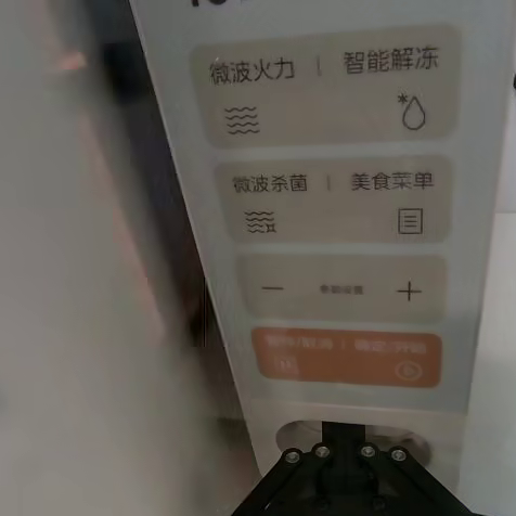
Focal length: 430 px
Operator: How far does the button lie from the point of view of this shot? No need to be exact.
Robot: about 15 cm
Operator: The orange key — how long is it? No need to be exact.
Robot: about 6 cm
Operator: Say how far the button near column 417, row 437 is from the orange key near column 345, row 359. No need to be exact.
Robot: about 4 cm
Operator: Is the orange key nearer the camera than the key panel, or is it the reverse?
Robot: the key panel
